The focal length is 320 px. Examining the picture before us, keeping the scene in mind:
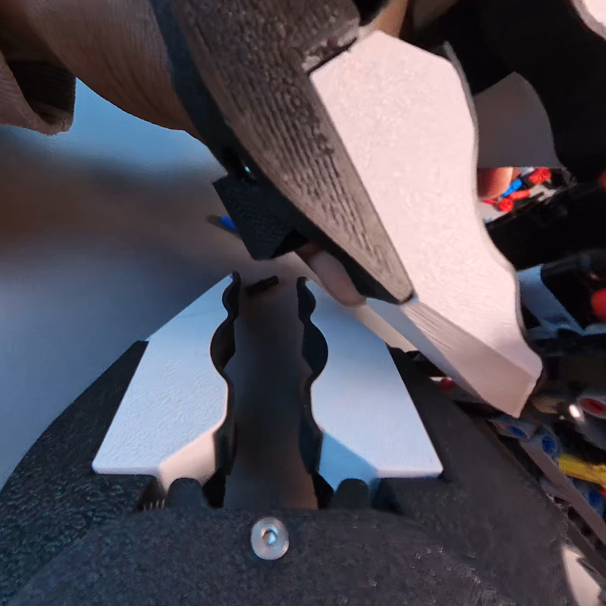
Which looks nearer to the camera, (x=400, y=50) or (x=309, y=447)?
(x=400, y=50)

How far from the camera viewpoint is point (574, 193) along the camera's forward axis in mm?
93

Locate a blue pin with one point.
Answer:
[226,221]

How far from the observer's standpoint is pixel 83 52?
7.0 centimetres

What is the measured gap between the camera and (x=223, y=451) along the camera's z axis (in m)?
0.071

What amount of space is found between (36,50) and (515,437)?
19.5cm

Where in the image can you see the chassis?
(596,446)

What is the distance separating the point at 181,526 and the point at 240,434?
0.095m

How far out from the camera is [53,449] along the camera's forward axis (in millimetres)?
60

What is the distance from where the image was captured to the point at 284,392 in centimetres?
15.0

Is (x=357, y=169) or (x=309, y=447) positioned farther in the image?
(x=309, y=447)

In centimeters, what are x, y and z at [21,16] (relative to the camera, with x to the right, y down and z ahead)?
(-6.7, -6.7, 7.2)

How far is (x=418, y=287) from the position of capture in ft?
0.205

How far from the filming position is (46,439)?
2.43 inches

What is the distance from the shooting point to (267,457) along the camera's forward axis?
0.141 m

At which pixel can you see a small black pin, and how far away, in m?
(261, 284), 0.152 m

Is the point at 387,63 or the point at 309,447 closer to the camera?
the point at 387,63

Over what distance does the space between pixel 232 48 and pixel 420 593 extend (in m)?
0.077

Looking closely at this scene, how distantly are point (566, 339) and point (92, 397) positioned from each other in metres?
0.113

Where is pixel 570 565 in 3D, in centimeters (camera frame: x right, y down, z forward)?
(13.3, 13.2, 17.5)
